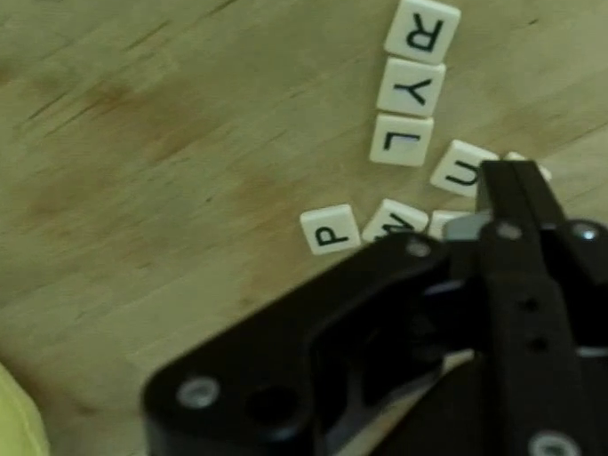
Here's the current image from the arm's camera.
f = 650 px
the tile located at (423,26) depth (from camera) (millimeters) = 194
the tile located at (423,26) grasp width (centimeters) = 2
